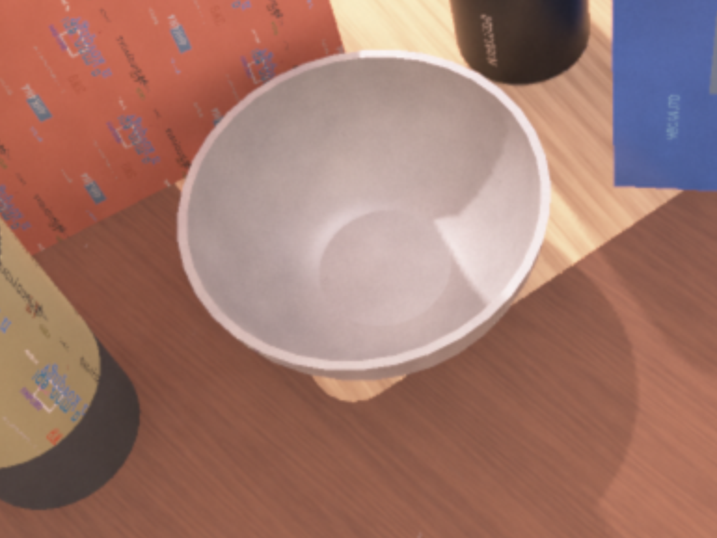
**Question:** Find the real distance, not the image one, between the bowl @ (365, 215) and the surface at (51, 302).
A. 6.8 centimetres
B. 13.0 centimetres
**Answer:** B

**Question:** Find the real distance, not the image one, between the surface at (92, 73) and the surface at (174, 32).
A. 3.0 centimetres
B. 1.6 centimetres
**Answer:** A

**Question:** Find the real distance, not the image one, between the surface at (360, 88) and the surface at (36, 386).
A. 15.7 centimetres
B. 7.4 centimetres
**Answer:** A

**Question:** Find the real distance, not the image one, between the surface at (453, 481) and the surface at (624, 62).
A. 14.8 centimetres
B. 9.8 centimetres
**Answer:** A

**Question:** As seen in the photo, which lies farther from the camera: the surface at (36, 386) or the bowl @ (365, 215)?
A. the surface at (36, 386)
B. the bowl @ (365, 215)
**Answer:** B

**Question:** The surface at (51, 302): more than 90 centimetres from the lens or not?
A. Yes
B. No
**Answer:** B

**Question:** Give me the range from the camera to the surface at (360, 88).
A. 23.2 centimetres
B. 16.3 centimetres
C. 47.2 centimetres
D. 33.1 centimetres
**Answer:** C

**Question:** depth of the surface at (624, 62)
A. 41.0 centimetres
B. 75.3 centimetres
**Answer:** A

